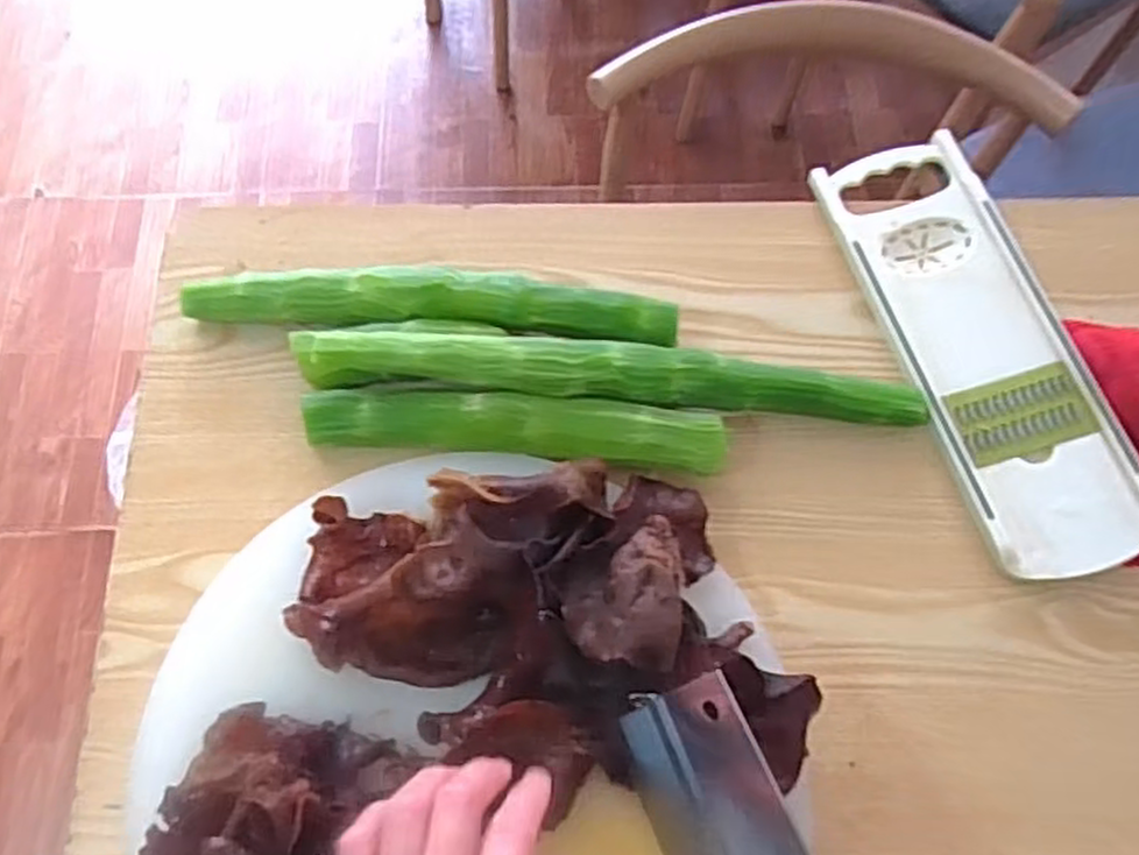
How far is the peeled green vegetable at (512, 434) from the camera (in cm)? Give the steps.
Edges: (300, 410), (727, 442)
True size: about 27.1 cm
Size in the image = sqrt((727 - 300)^2 + (442 - 410)^2) = 428 px
Focal length: about 870 px
Depth = focal length * true size / size in the image = 870 * 27.1 / 428 = 55.1 cm
